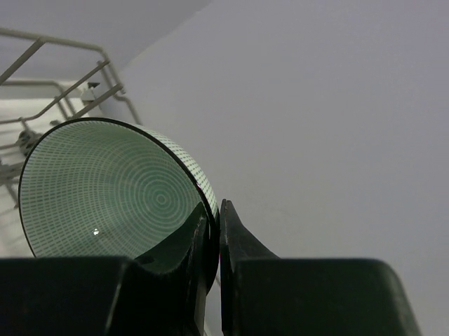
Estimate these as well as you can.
> Determine the distance from the pale teal bowl near (112, 189) to pixel (148, 244). (Unit: m)
Approximately 0.041 meters
> Determine the distance from pixel (44, 227) to pixel (34, 194). (Unit: m)
Approximately 0.020 meters
> Determine the distance from pixel (101, 131) to pixel (213, 240). (Unit: m)
Approximately 0.081 meters
> Determine the distance from pixel (360, 51) to pixel (407, 168). (Unit: m)
Approximately 0.158 meters
> Is it the pale teal bowl near (112, 189) or pixel (360, 51) that's closer to the camera?
The pale teal bowl near (112, 189)
> Could you check if pixel (148, 244) is closer to the camera than 0.096 meters? Answer yes or no.
No
